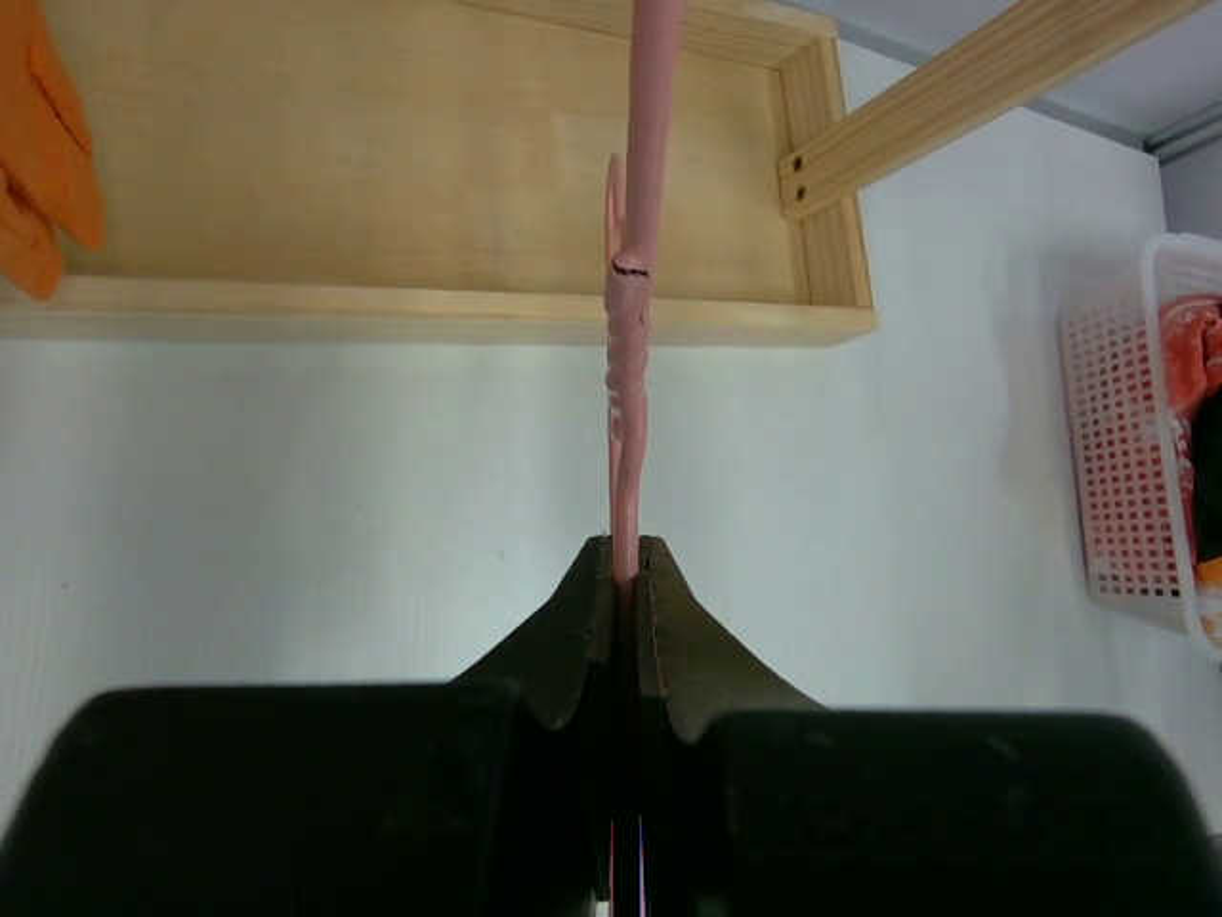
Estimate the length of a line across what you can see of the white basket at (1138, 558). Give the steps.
Real size ~ 29.4 cm
Edge pixels: (1140, 258), (1140, 618)
Apparent size = 618 - 258 = 360 px
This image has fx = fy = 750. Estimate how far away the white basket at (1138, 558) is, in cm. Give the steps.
Distance = focal length * real size / apparent size = 750 * 29.4 / 360 = 61.2 cm
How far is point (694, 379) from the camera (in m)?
0.515
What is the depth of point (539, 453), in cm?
45.9
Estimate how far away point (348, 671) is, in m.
0.397
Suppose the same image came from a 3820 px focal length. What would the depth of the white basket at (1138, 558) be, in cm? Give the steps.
Distance = focal length * real size / apparent size = 3820 * 29.4 / 360 = 312.0 cm
